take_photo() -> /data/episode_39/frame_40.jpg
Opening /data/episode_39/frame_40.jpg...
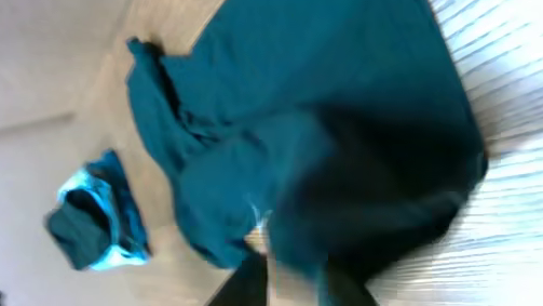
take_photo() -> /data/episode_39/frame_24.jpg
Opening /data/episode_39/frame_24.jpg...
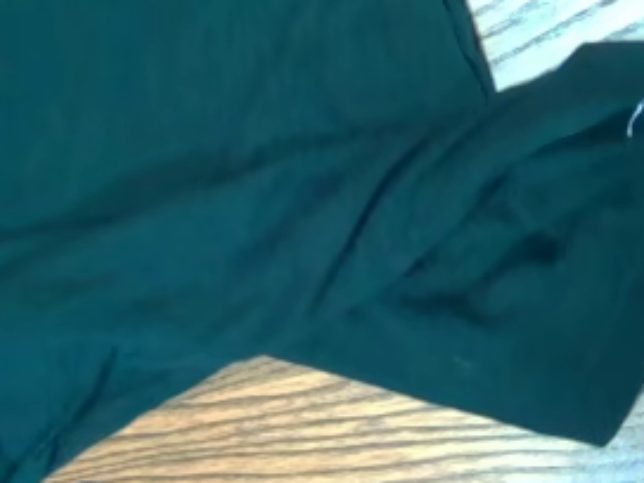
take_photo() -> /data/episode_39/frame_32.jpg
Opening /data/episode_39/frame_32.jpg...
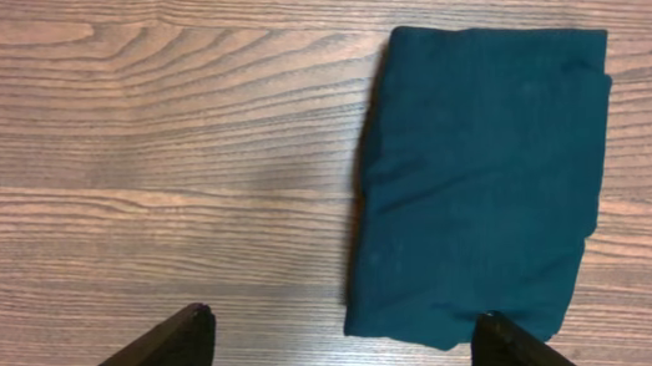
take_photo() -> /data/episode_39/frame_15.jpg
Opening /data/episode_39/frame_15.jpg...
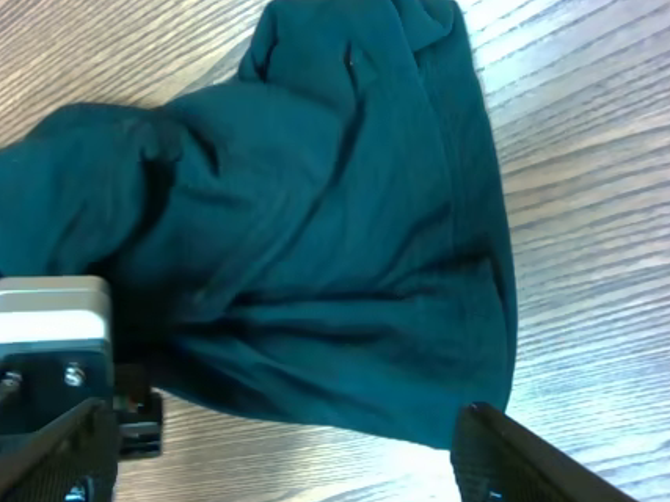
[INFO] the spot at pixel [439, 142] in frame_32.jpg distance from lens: 0.27m.
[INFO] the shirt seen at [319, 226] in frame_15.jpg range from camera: 0.28m.
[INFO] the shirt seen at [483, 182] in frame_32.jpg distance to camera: 0.27m.
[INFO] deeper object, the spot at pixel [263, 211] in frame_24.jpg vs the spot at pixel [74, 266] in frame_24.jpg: The spot at pixel [74, 266] in frame_24.jpg.
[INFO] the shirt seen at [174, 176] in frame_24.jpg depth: 0.33m.
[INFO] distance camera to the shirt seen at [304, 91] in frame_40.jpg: 0.35m.
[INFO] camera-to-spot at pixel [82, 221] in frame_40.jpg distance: 0.79m.
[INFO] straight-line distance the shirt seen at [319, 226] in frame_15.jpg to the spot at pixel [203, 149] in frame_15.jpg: 0.08m.
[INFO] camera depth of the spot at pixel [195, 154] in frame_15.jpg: 0.28m.
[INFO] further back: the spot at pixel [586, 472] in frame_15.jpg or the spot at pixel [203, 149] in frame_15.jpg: The spot at pixel [203, 149] in frame_15.jpg.
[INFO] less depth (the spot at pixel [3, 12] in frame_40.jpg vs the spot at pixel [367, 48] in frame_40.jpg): The spot at pixel [367, 48] in frame_40.jpg.
